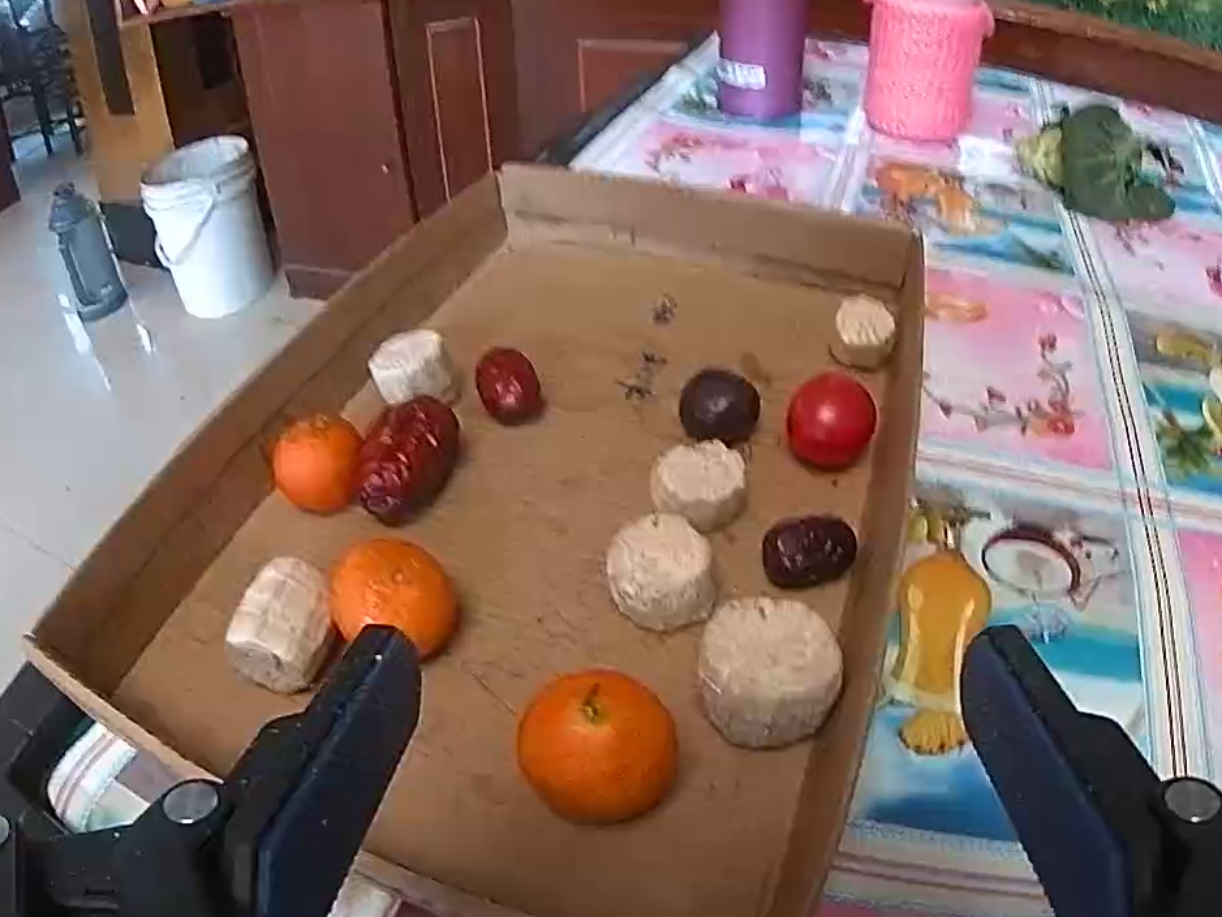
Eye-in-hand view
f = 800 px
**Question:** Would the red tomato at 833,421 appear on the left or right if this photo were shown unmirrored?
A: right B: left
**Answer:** A

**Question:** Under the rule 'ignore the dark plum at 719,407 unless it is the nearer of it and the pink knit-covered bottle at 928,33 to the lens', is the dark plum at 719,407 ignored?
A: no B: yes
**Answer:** A

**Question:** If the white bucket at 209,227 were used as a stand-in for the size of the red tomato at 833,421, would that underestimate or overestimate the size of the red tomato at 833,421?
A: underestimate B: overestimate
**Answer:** B

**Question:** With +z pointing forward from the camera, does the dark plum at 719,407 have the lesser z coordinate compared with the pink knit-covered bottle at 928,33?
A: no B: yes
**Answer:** B

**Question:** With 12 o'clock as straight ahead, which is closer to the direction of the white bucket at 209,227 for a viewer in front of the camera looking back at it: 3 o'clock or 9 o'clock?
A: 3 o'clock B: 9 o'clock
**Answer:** A

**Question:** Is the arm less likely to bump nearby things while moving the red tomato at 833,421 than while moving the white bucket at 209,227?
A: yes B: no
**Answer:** A

